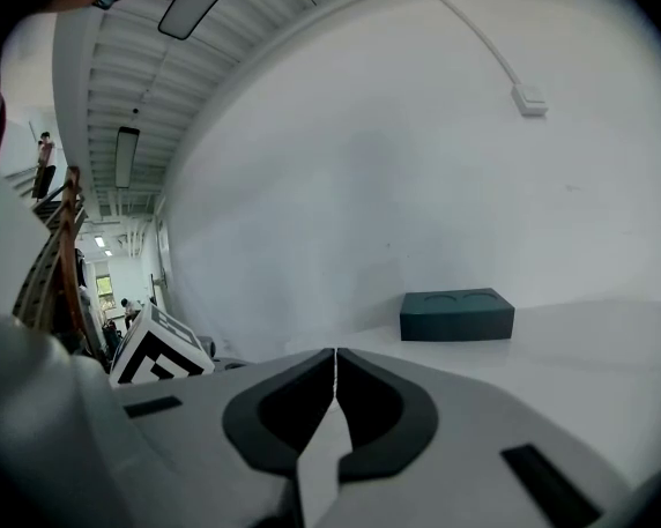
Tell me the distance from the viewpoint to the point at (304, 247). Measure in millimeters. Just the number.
640
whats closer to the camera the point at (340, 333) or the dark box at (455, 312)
dark box at (455, 312)
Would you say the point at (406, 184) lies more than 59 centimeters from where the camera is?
no
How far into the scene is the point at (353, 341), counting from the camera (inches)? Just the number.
15.9
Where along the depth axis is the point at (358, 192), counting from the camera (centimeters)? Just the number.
50.7
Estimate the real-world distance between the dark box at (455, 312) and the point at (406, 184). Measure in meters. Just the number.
0.350
